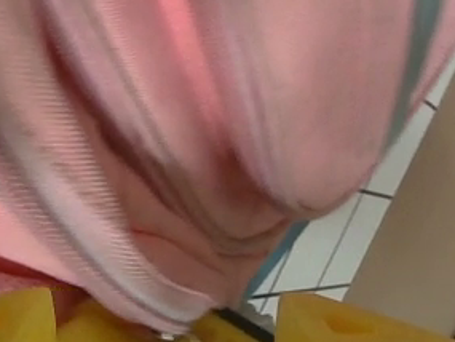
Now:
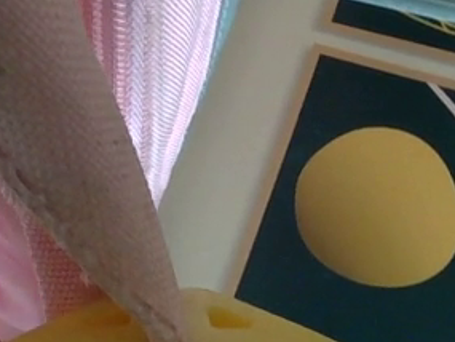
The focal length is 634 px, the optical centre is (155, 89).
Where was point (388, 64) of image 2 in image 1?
out of view
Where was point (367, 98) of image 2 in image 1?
out of view
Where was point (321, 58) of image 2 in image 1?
out of view
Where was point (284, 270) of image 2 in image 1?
out of view
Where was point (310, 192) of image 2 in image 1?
out of view
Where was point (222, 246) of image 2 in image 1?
out of view
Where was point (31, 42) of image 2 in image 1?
moved
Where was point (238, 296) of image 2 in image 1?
out of view
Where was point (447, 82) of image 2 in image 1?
out of view
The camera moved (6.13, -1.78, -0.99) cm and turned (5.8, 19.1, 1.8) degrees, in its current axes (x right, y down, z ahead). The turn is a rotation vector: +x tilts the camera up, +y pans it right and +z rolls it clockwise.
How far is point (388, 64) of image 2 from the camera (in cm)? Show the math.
Match in image 1: out of view, so can't triangulate
Depth by eye ≈ 74.5 cm
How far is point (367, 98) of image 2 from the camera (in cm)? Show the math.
Match in image 1: out of view, so can't triangulate
Depth by eye ≈ 74.2 cm
